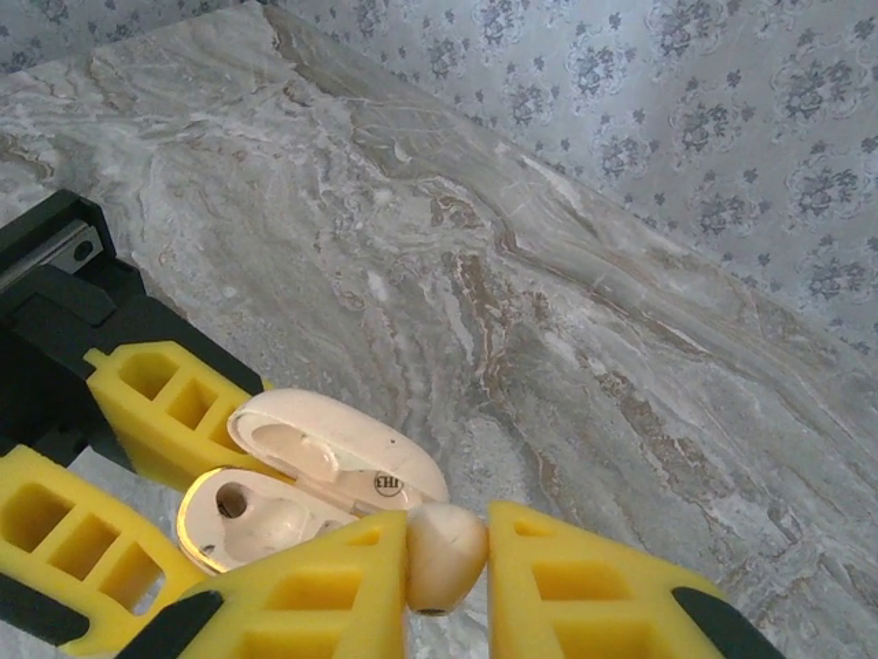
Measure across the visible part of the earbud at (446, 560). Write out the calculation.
Actual span ≈ 1.7 cm
Endpoints: (446, 614), (448, 505)
Span in pixels = √((448 - 446)² + (614 - 505)²) = 109 px
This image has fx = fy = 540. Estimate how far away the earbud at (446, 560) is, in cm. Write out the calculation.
Depth = focal length · actual span / span in pixels = 540 · 1.7 / 109 = 8.4 cm
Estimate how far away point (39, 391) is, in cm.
13.3
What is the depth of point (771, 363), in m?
0.461
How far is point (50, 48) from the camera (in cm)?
57.7
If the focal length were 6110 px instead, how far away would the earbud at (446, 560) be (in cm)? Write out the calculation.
Depth = focal length · actual span / span in pixels = 6110 · 1.7 / 109 = 95.3 cm
